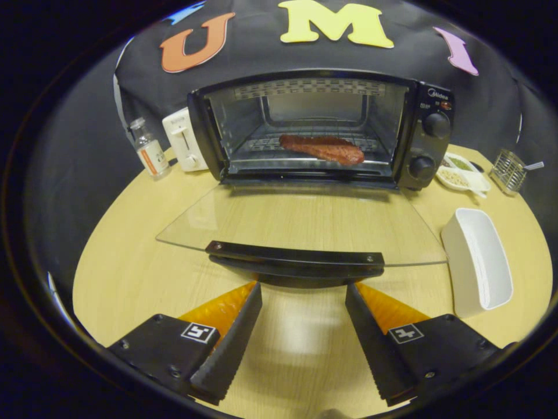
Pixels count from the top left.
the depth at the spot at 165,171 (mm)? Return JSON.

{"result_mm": 413}

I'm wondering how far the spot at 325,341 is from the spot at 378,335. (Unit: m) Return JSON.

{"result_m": 0.081}

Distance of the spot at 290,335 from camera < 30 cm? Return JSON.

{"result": true}

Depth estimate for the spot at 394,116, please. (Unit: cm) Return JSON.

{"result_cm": 18.7}

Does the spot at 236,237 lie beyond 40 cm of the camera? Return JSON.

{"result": false}

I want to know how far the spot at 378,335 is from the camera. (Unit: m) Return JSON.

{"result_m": 0.063}

